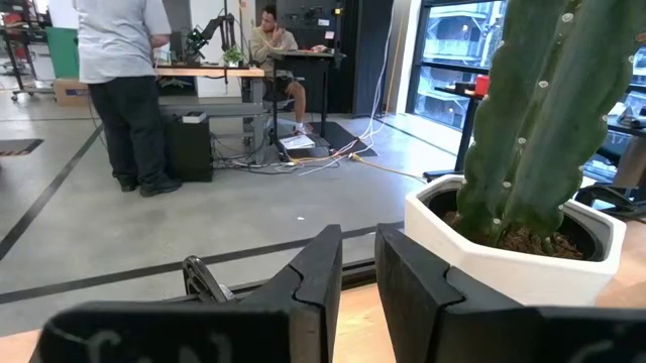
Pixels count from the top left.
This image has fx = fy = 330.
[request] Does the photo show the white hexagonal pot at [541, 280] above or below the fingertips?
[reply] below
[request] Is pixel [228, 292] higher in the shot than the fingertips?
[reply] nope
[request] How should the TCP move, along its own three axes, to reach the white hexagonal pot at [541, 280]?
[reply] right 109 mm, then down 56 mm, then forward 54 mm
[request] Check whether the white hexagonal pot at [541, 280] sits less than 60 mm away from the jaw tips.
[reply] nope
